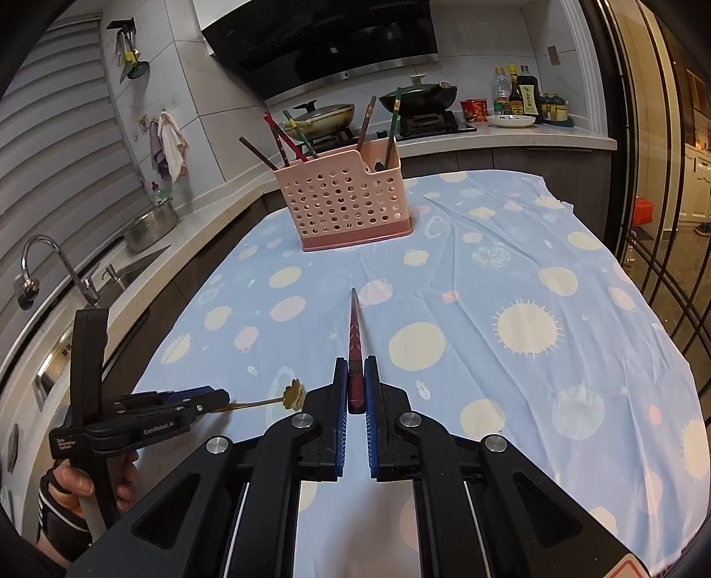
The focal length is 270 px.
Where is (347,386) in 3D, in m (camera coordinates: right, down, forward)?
(-0.004, 0.036, 0.111)

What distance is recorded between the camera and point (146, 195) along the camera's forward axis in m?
0.944

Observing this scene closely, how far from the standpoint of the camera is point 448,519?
41mm

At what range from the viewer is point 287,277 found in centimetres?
40.5

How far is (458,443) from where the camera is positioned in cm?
7.1

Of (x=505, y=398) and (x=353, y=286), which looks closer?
(x=505, y=398)

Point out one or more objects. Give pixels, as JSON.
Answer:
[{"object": "dark red chopstick", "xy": [356, 338]}]

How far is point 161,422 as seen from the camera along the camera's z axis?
0.143 meters

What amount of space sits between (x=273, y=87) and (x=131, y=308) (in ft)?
4.020

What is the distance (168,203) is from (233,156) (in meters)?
0.328

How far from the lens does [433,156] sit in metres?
0.749

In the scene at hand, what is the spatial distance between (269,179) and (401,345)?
0.871 metres

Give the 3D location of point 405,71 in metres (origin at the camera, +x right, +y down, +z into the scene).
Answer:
(0.231, -1.091, 0.971)

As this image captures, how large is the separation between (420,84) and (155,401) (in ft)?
3.858

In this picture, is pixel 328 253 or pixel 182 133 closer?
pixel 328 253

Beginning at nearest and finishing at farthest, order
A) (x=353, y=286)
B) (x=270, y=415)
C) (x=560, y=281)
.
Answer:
(x=270, y=415) → (x=560, y=281) → (x=353, y=286)

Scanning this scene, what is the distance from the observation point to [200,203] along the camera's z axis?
95.7 centimetres

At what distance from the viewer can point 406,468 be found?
0.063 m
